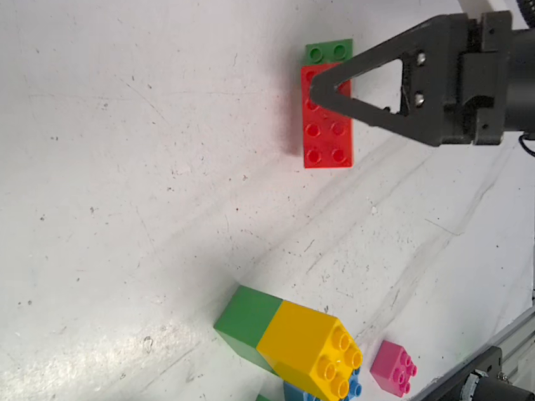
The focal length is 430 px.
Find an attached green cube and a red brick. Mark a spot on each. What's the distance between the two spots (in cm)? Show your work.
Attached green cube: pixel (329, 51), depth ≈ 29.8 cm
Red brick: pixel (325, 137), depth ≈ 29.3 cm
Difference in the image plane ≈ 5.7 cm
Depth difference = 29.8 - 29.3 = 0.5 cm
Total distance = √(difference in the image plane² + depth difference²) = √(5.7² + 0.5²) = 5.7 cm
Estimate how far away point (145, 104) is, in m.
0.231
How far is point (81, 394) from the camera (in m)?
0.214
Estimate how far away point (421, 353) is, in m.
0.444
